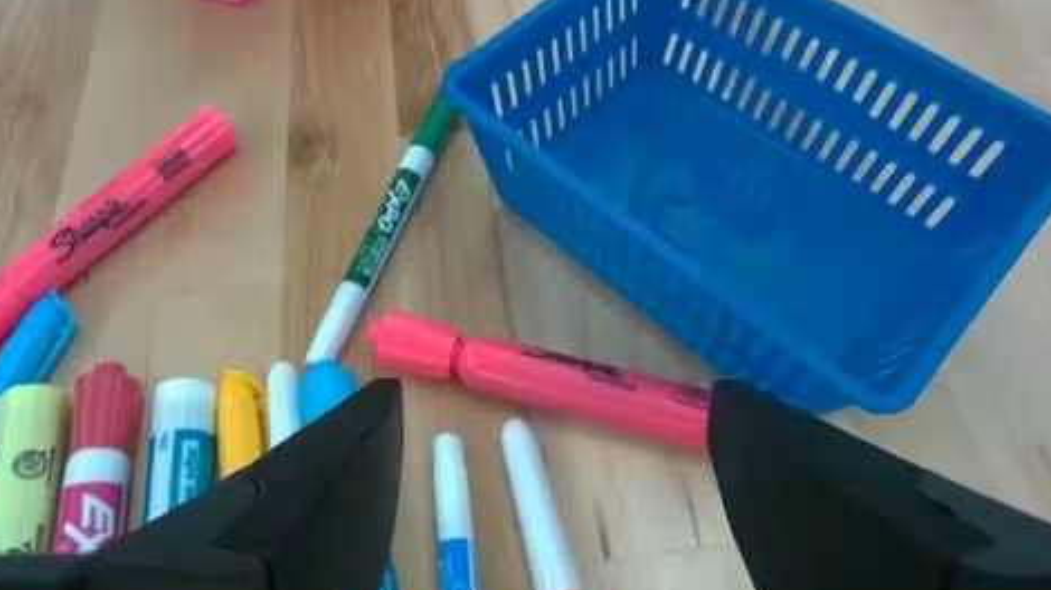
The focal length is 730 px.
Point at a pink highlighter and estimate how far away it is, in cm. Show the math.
Pixel: (542, 385)
Opposite edges: (533, 408), (548, 352)
Apparent size = √((548 - 533)² + (408 - 352)²) = 58 px
Real size ≈ 1.7 cm
Distance = focal length · real size / apparent size = 730 · 1.7 / 58 = 21.4 cm
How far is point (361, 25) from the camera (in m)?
0.315
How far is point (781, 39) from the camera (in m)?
0.245
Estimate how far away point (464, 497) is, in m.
0.205
